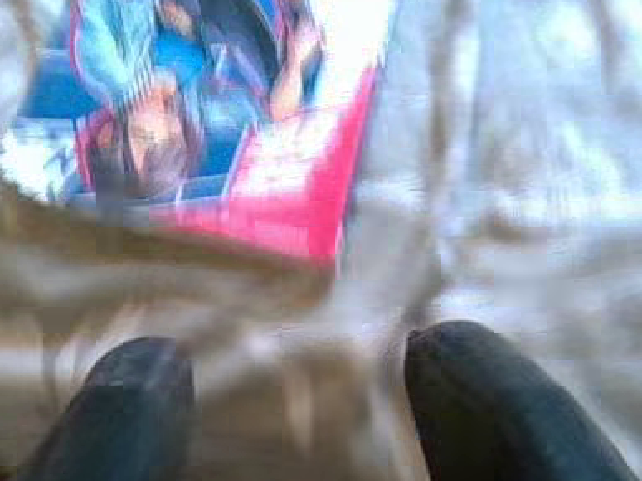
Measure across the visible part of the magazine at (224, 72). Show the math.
Actual size ≈ 14.9 cm
Endpoints: (52, 38), (368, 101)
Size in pixels = √((368 − 52)² + (101 − 38)²) = 322 px
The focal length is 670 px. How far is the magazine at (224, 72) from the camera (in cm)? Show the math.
Distance from the camera = focal length × actual size ÷ size in pixels = 670 × 14.9 ÷ 322 = 31.0 cm
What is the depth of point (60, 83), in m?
0.30
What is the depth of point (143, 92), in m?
0.30
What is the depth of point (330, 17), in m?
0.32
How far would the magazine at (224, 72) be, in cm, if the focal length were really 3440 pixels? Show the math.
Distance from the camera = focal length × actual size ÷ size in pixels = 3440 × 14.9 ÷ 322 = 159.2 cm
